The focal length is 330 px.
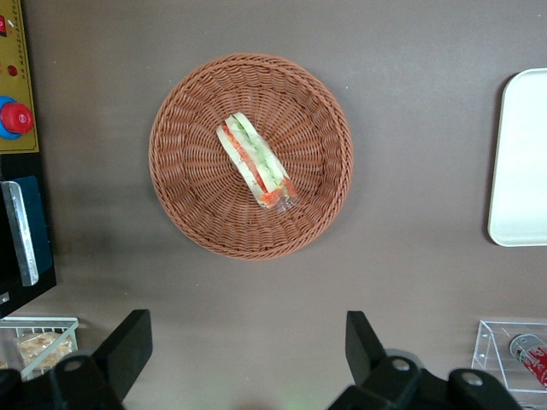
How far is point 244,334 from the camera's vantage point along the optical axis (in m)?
0.610

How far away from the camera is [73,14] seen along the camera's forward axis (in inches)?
19.24

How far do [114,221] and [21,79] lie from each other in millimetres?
246

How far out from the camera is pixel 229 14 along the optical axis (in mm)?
476

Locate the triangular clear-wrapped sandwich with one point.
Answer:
(255,163)

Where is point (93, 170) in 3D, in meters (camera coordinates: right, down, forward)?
(-0.302, -0.065, 0.547)

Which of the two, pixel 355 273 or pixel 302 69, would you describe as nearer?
pixel 302 69

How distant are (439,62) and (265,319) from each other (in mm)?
501

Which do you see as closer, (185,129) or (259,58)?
(259,58)

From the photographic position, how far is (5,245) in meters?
0.450

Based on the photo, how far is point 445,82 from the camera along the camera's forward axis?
0.481m

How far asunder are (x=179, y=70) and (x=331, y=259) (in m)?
0.385

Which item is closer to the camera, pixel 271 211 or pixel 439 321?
pixel 271 211

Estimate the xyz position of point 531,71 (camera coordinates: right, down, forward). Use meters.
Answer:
(0.359, -0.195, 0.465)

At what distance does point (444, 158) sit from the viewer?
50.9cm

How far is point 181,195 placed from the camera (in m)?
0.519

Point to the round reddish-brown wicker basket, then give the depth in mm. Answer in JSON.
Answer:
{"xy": [184, 218], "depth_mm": 509}

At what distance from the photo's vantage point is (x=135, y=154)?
536 mm

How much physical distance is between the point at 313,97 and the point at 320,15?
0.408 ft
